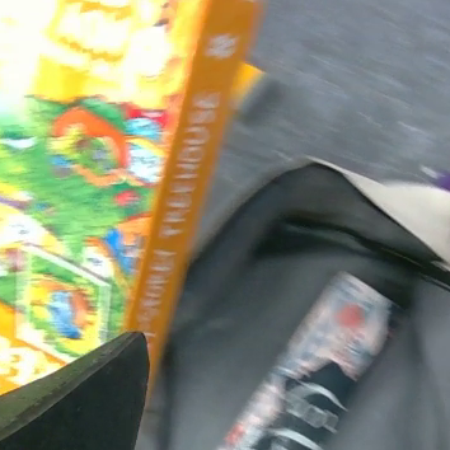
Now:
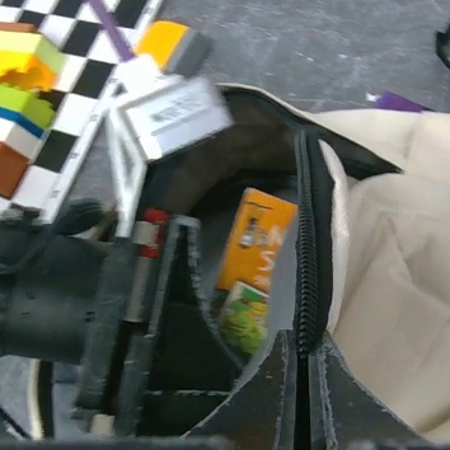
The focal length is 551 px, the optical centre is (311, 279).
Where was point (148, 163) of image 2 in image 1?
moved
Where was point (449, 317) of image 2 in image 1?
out of view
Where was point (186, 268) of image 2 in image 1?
moved
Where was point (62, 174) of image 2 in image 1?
hidden
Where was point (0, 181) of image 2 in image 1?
hidden
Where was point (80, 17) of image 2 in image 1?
hidden
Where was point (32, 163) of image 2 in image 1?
hidden
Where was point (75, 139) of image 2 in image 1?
hidden
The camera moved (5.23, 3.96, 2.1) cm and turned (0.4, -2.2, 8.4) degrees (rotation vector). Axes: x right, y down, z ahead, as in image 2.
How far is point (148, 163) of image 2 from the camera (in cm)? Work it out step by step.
Match in image 1: it moved, so can't triangulate
Depth by eye ≈ 22.2 cm
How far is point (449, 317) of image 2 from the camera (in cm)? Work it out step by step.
Match in image 1: out of view, so can't triangulate
Depth by eye ≈ 29.5 cm
